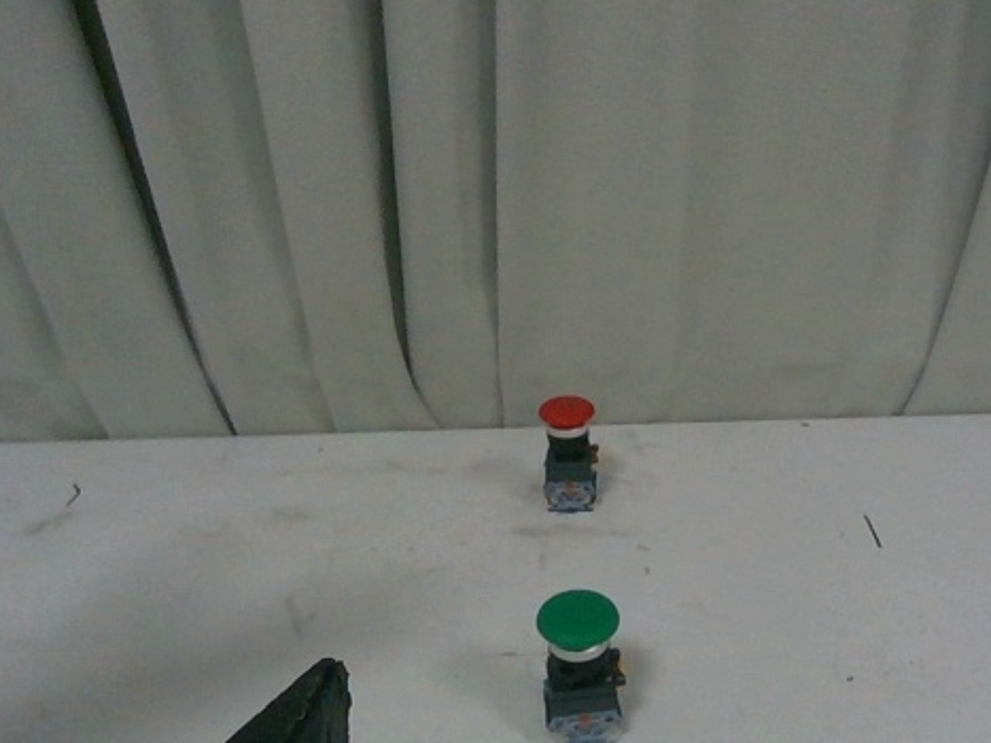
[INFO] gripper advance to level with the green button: 0.230 m
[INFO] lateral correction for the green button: left: 0.017 m
